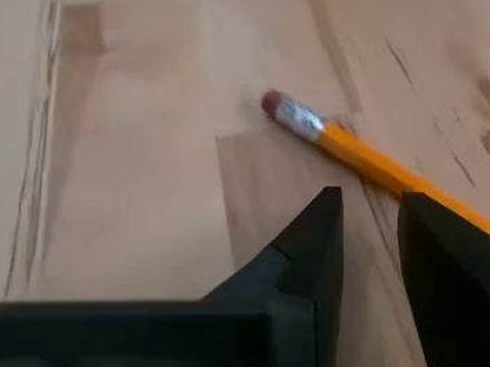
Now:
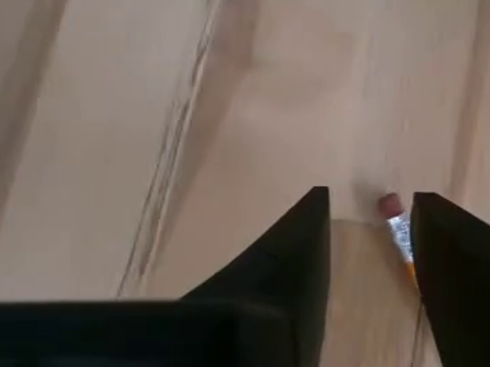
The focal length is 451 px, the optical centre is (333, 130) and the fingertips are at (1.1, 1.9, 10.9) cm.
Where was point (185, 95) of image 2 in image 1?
[44, 93]
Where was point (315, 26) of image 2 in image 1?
[155, 6]
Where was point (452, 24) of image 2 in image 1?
out of view
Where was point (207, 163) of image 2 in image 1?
[82, 137]
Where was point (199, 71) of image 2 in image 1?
[53, 71]
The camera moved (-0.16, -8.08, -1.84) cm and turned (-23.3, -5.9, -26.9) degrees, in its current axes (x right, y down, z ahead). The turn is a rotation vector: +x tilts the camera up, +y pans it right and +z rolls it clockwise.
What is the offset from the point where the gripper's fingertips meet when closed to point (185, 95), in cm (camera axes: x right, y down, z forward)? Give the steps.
In image 1: (44, 93)
Lens distortion: small
Without the rotation = (44, 93) rotated by (23.3, 5.9, 26.9) degrees = (156, -236)
Shift in y = -236 − 95 = -331 px
Pixels from centre = -236 − 130 = -366 px
Depth = (focal length × move down − pixels from centre × move ahead) ÷ shift = (451 × (-8.08) − (-366) × (-1.84)) ÷ (-331) = (-3644.08 − 673.44) ÷ (-331) = -4317.52 ÷ (-331) = 13.0 cm
Right of the camera = (x − centre x) × depth ÷ focal length = (185 − 333) × 13.0 ÷ 451 = -4.3 cm
Down from the camera = (y − centre y) × depth ÷ focal length = (95 − 130) × 13.0 ÷ 451 = -1.0 cm
Offset = (right, down, depth) − fingertips = (-4.3, -1.0, 13.0) − (1.1, 1.9, 10.9) = (-5.4, -2.9, 2.1) cm
Between the fingers? no
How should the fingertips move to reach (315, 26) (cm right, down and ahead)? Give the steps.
In image 1: (155, 6)
Lens distortion: small
Without the rotation = (155, 6) rotated by (23.3, 5.9, 26.9) degrees = (307, -297)
Shift in y = -297 − 26 = -323 px
Pixels from centre = -297 − 130 = -427 px
Depth = (focal length × move down − pixels from centre × move ahead) ÷ shift = (451 × (-8.08) − (-427) × (-1.84)) ÷ (-323) = (-3644.08 − 785.68) ÷ (-323) = -4429.76 ÷ (-323) = 13.7 cm
Right of the camera = (x − centre x) × depth ÷ focal length = (315 − 333) × 13.7 ÷ 451 = -0.5 cm
Down from the camera = (y − centre y) × depth ÷ focal length = (26 − 130) × 13.7 ÷ 451 = -3.2 cm
Offset = (right, down, depth) − fingertips = (-0.5, -3.2, 13.7) − (1.1, 1.9, 10.9) = (-1.6, -5.1, 2.8) cm
Between the fingers? no
